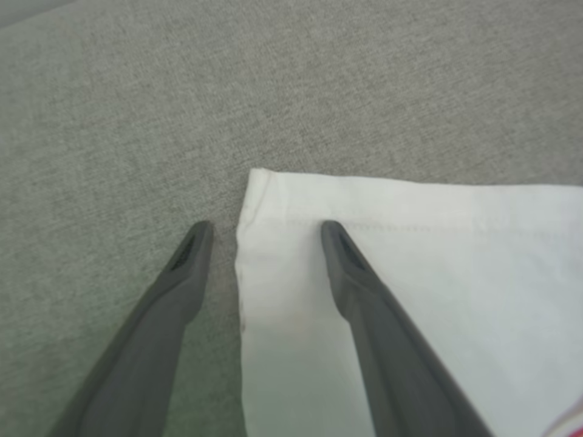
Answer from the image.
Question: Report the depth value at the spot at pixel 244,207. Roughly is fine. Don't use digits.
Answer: One hundred four millimetres

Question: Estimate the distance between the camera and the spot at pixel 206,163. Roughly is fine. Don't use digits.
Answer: One hundred eight millimetres

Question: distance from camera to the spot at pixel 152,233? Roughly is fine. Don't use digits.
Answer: One hundred two millimetres

